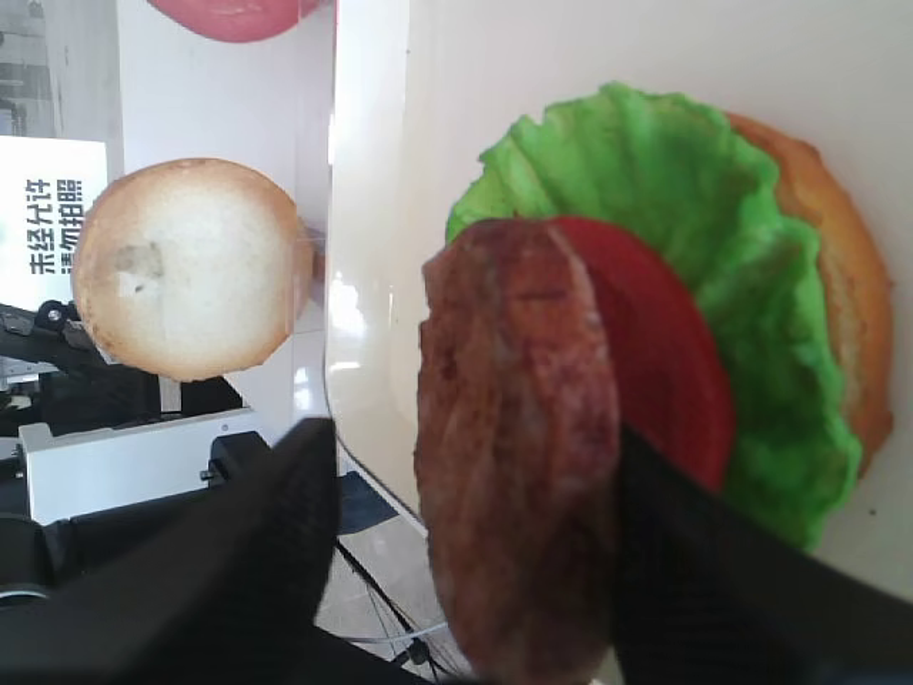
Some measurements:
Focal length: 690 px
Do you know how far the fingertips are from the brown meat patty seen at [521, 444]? roughly 0.7 inches
